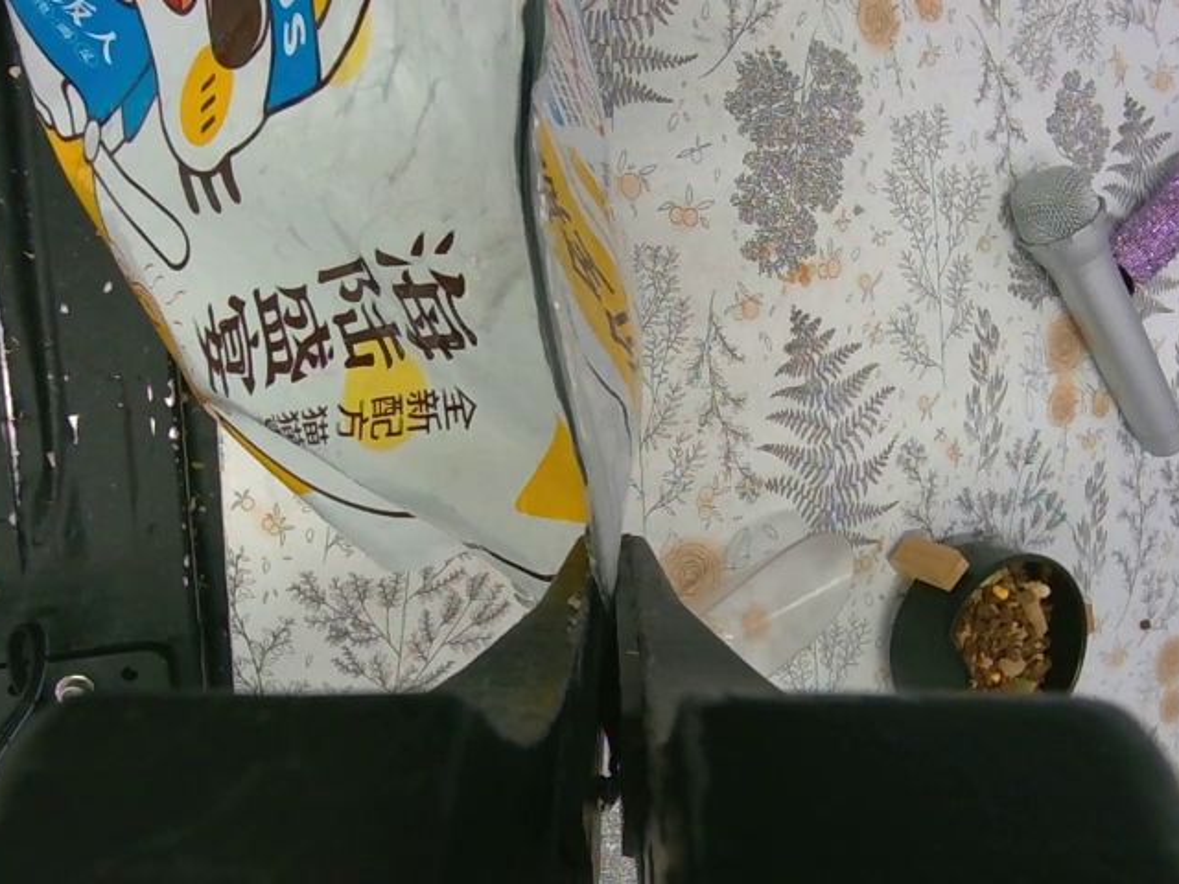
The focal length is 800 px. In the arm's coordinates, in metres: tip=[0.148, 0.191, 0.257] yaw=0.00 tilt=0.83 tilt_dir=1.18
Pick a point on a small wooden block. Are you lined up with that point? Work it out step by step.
Small wooden block: pixel (927, 562)
Where the gripper would land, going straight down: (416, 431)
Offset right in the picture ≈ 0.290 m
Offset up in the picture ≈ -0.089 m
Picture right, in the arm's axes = (cos(yaw), sin(yaw)) = (cos(0.00), sin(0.00)) = (1.000, 0.000)
Picture up, in the arm's axes = (-sin(yaw), cos(yaw)) = (0.000, 1.000)
Move = offset right * picture right + offset up * picture up = 0.290 * (1.000, 0.000) + (-0.089) * (0.000, 1.000) = (0.290, -0.089) m
New position = tip + move = (0.148, 0.191) + (0.290, -0.089) = (0.438, 0.102) m
Distance to move = sqrt(0.290^2 + (-0.089)^2) = 0.303 m
Lined up (within 0.02 m)? 0.303 >= 0.02, so no
